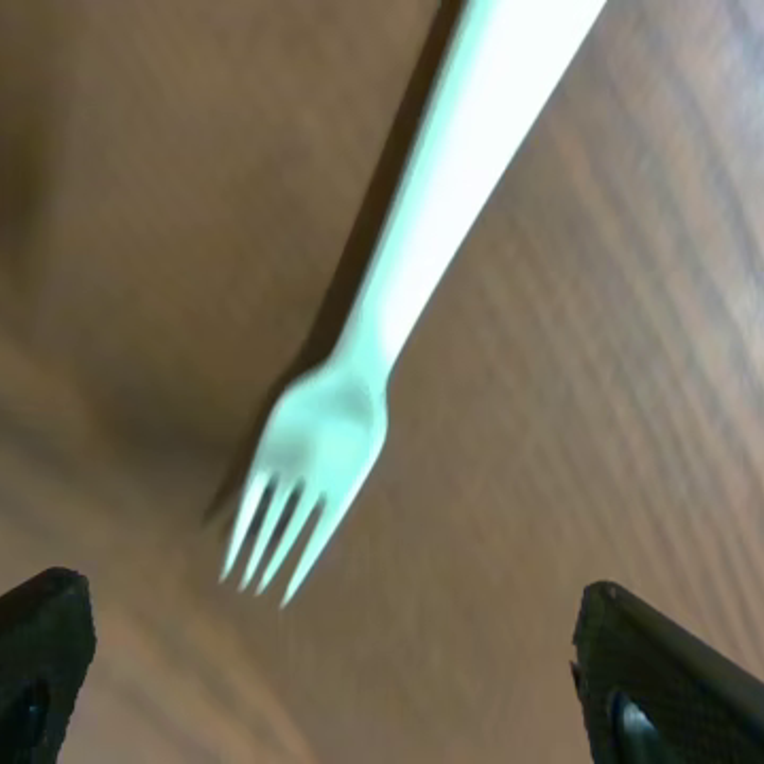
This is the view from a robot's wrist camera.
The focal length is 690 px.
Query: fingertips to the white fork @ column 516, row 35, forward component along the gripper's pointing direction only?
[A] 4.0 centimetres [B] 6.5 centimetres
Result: [B]
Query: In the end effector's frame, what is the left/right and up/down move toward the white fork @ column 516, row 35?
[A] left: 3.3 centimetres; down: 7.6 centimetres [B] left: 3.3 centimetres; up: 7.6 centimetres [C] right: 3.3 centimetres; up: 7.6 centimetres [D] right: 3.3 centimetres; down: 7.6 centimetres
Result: [C]
